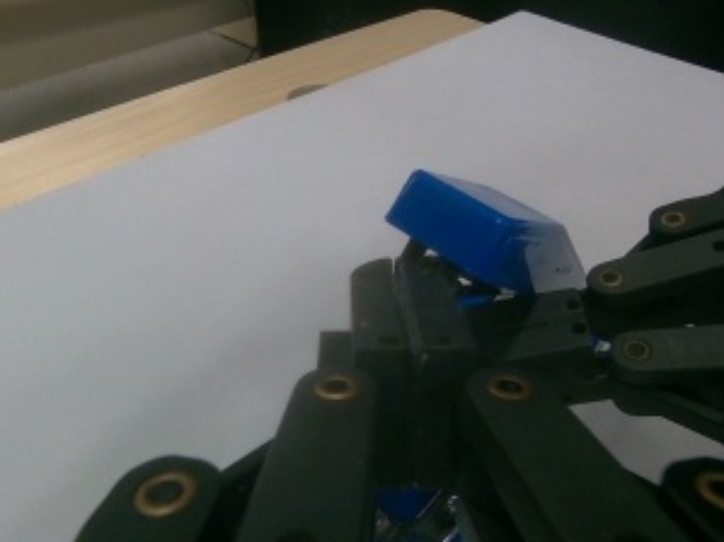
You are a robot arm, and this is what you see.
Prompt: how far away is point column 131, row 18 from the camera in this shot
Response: Roughly 132.4 centimeters

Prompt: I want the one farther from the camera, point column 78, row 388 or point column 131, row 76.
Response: Point column 131, row 76

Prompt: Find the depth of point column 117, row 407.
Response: Roughly 17.0 centimeters

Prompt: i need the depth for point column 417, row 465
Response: Roughly 7.6 centimeters

